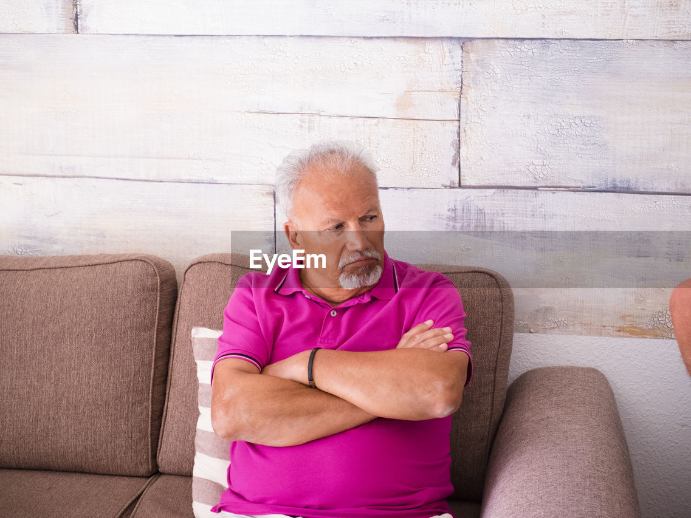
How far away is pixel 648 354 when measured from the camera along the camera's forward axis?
1.77 m

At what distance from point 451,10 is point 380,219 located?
0.75 m

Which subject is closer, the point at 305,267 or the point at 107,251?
the point at 305,267

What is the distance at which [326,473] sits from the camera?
1287 millimetres

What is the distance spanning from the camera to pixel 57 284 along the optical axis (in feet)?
5.66

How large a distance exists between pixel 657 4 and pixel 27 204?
2082 millimetres

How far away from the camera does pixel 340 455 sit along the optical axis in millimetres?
1292

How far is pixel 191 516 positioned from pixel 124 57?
1.42 m

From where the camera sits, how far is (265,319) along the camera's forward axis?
1.43 m

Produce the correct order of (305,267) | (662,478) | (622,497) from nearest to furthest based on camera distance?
(622,497) < (305,267) < (662,478)

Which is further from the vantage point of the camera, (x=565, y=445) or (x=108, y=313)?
(x=108, y=313)

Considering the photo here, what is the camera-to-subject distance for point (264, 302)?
1.45 m

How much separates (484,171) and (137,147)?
1130 millimetres

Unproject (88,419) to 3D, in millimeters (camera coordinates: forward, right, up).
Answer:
(1654, -727, -456)

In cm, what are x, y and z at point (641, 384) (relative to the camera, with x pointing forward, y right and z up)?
(178, 91, -39)

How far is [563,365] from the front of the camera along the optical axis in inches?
71.4

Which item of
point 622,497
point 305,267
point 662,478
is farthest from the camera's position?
point 662,478

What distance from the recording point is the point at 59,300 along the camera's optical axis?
5.58ft

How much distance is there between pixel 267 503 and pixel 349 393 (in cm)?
33

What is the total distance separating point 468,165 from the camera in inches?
71.0

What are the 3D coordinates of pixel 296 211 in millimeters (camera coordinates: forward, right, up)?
(1465, -122, 121)

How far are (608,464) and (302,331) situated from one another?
73 cm

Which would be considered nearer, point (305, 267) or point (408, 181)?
point (305, 267)
